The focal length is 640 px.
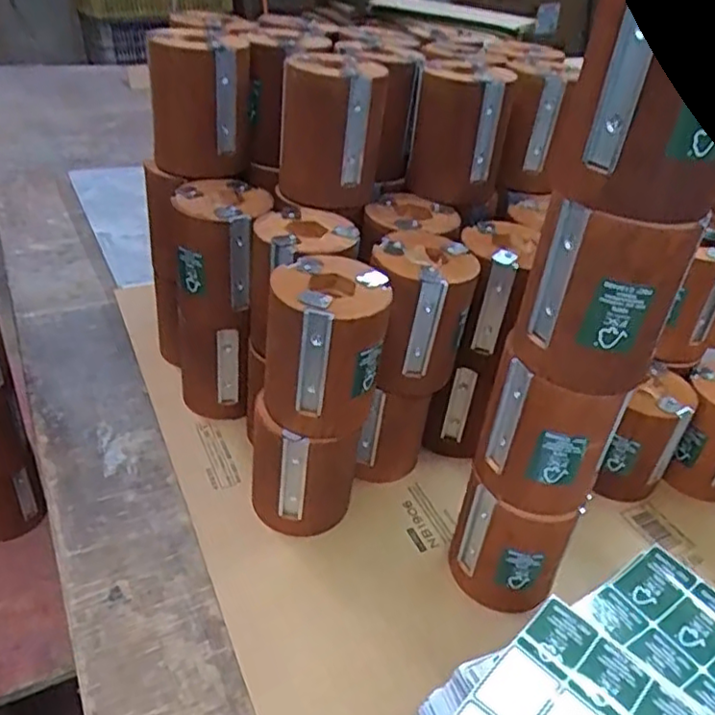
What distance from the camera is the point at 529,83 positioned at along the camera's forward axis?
0.558m

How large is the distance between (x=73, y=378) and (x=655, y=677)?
22.16 inches

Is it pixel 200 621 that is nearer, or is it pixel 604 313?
pixel 604 313

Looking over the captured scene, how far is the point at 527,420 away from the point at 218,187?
1.057 feet

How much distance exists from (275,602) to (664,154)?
0.377 metres

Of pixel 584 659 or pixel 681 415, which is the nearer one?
pixel 584 659

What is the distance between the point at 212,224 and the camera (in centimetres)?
49.3

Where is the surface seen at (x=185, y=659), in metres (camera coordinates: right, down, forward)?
(-0.113, 0.200, 0.424)

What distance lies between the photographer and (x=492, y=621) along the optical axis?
17.66 inches

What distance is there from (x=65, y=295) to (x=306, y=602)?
0.497m

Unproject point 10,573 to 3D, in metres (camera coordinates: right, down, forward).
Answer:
(-0.389, 0.241, 0.717)

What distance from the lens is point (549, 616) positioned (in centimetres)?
39.5

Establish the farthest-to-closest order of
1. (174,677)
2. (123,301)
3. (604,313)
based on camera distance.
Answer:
(123,301) → (174,677) → (604,313)

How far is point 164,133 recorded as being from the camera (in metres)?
0.574

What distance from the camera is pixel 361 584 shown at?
1.572ft

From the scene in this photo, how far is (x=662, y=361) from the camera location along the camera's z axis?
568 mm

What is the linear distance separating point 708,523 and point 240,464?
0.416m

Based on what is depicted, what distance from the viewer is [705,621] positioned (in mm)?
395

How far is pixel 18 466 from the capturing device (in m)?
0.721

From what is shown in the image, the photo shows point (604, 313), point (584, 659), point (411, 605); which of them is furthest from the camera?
point (411, 605)

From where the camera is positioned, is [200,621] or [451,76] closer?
[200,621]

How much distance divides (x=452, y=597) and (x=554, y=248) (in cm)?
26.7

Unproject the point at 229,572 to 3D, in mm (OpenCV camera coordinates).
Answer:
(-96, 160, 478)
